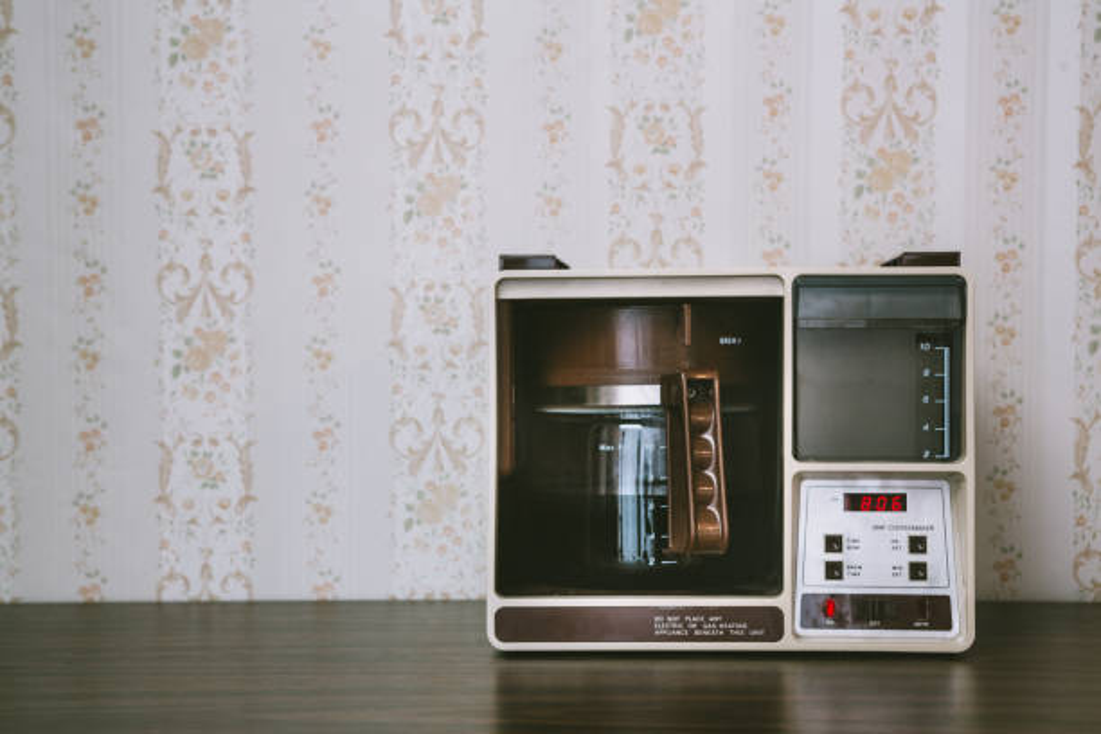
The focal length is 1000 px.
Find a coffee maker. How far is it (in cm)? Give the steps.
Location: (733, 459)
Edges: (492, 459), (970, 459)
Apparent size = 970 - 492 = 478 px
Real size ~ 33.3 cm
Depth = focal length * real size / apparent size = 1000 * 33.3 / 478 = 69.7 cm
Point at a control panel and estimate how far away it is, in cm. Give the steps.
Location: (877, 558)
Edges: (810, 481), (943, 635)
Apparent size = sqrt((943 - 810)**2 + (635 - 481)**2) = 203 px
Real size ~ 14.0 cm
Depth = focal length * real size / apparent size = 1000 * 14.0 / 203 = 69.0 cm
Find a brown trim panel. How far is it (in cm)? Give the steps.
Location: (637, 625)
Edges: (493, 621), (781, 625)
Apparent size = sqrt((781 - 493)**2 + (625 - 621)**2) = 288 px
Real size ~ 19.8 cm
Depth = focal length * real size / apparent size = 1000 * 19.8 / 288 = 68.8 cm
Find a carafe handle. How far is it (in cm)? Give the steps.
Location: (695, 465)
Edges: (689, 371), (700, 554)
Apparent size = sqrt((700 - 689)**2 + (554 - 371)**2) = 183 px
Real size ~ 12.1 cm
Depth = focal length * real size / apparent size = 1000 * 12.1 / 183 = 66.1 cm
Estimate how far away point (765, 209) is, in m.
0.890
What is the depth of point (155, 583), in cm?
89.3
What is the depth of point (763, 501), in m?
0.720
